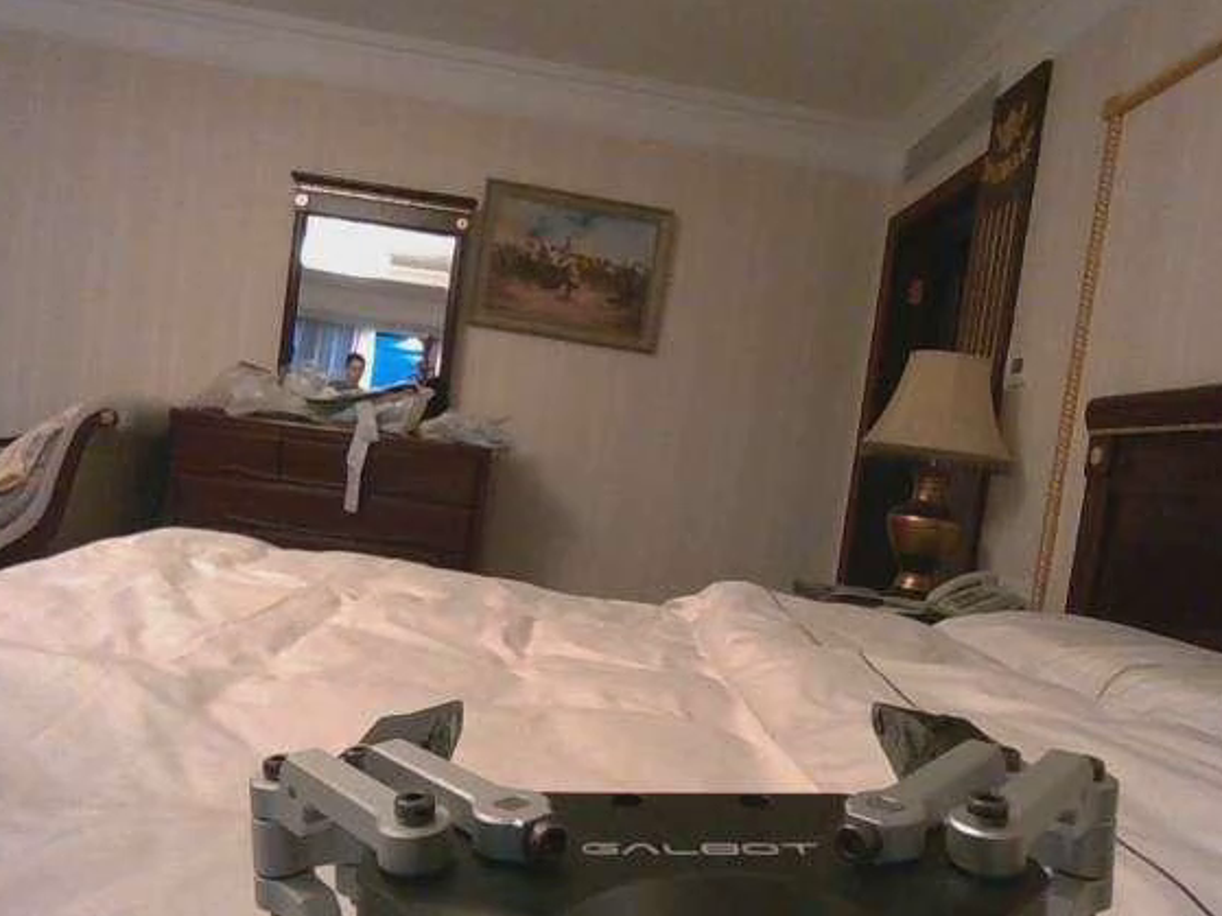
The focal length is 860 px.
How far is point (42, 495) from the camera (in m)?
2.868
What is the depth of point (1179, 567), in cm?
176.5
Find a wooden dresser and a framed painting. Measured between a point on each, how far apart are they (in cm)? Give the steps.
Wooden dresser: pixel (256, 477), depth ≈ 316.8 cm
Framed painting: pixel (573, 265), depth ≈ 371.5 cm
Offset in the image plane ≈ 148.5 cm
Depth offset = 371.5 - 316.8 = 54.7 cm
Distance = sqrt(offset in the image plane^2 + depth offset^2) = sqrt(148.5^2 + 54.7^2) = 158.3 cm
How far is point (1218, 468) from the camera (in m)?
1.690
